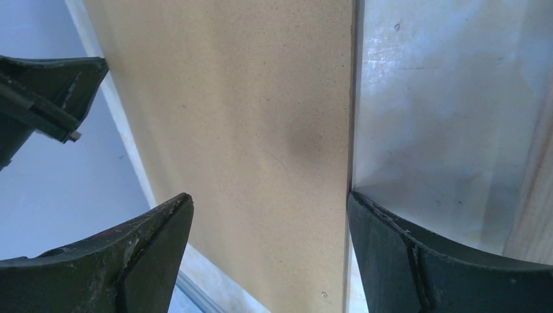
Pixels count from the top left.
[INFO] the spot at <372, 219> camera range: 111 mm.
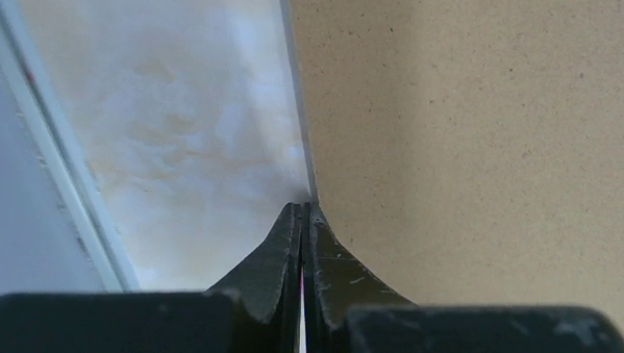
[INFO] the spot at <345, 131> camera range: 138 mm.
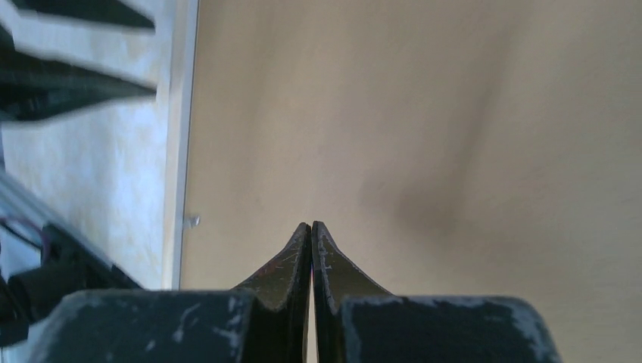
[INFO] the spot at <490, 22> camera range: 147 mm.
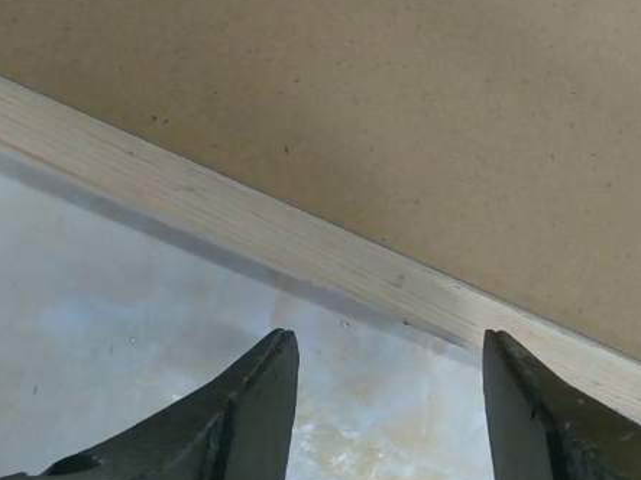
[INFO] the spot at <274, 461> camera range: 122 mm.
